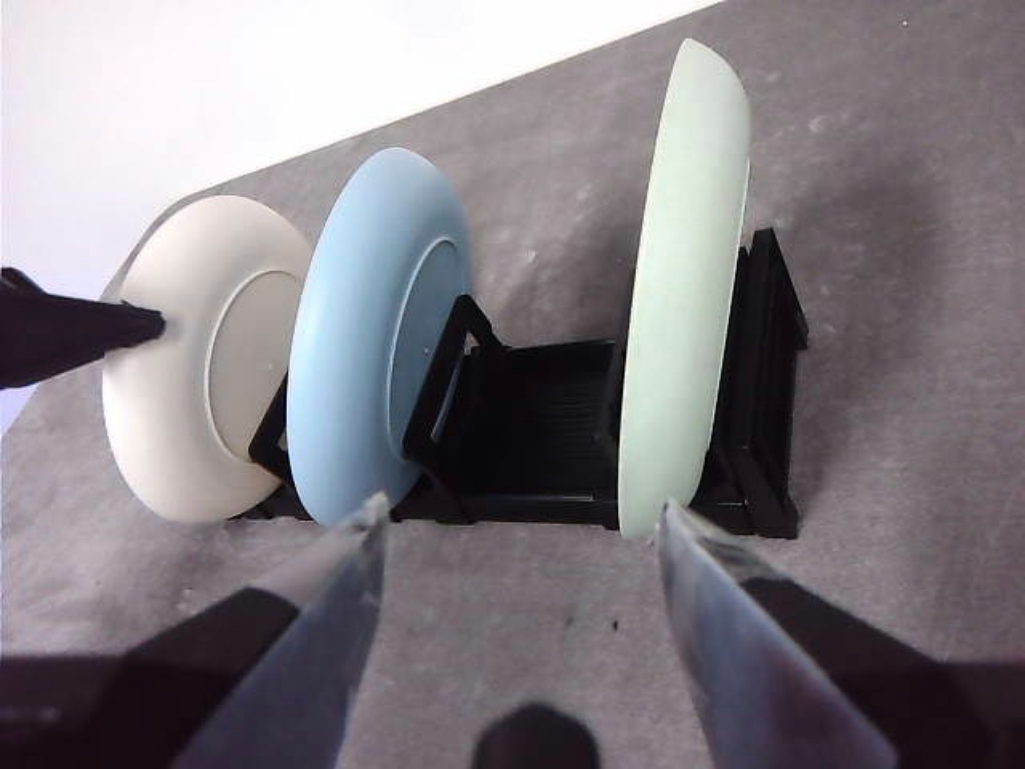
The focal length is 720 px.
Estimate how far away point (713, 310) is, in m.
0.225
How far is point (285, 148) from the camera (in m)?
0.853
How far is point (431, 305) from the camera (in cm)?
37.1
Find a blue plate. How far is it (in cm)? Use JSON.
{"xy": [389, 271], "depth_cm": 30.8}
